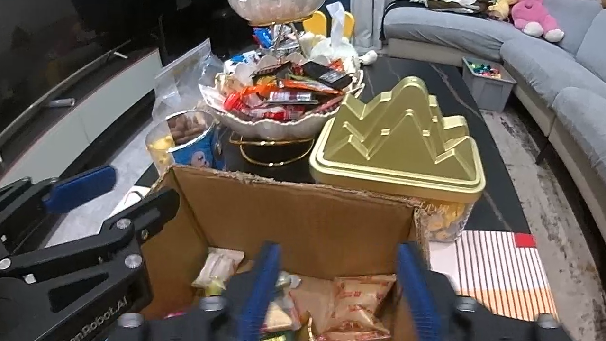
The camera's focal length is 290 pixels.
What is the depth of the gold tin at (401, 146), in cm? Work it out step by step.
Actual size ≈ 19.3 cm
Edge pixels: (336, 114), (484, 188)
Size in the image = √((484 − 336)² + (188 − 114)²) = 165 px
Distance from the camera = focal length × actual size ÷ size in the image = 290 × 19.3 ÷ 165 = 33.9 cm
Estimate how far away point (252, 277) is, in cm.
9.2
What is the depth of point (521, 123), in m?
1.424
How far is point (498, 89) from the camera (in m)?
1.430
